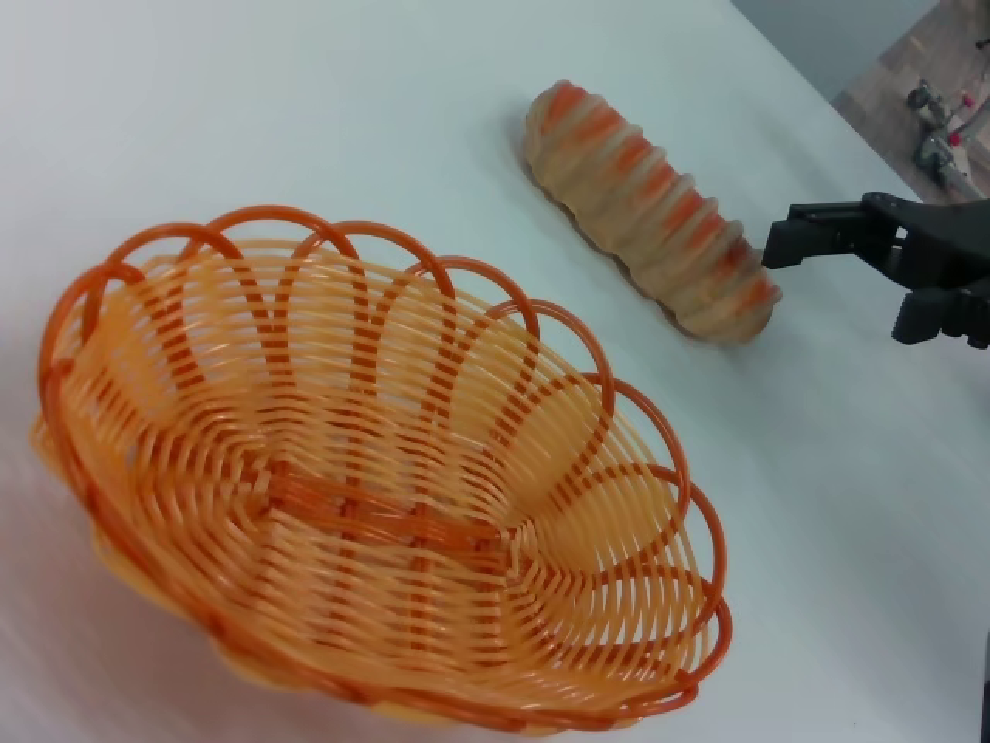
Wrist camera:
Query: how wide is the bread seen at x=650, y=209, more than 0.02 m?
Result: yes
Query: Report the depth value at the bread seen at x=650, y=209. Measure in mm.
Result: about 383 mm
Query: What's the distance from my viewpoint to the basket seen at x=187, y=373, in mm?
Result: about 224 mm
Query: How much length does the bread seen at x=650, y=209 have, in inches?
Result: about 5.3 in
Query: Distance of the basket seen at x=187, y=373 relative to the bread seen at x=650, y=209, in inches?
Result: about 8.7 in
